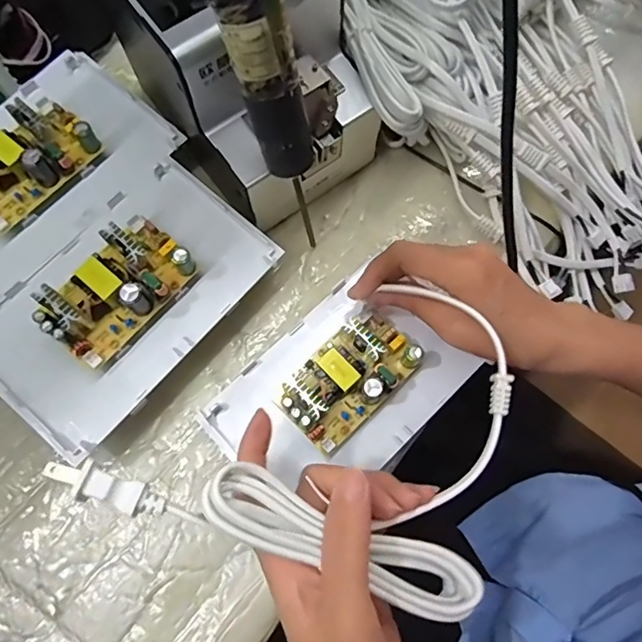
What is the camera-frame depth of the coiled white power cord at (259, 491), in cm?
27.2
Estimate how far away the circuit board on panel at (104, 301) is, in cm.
33.8
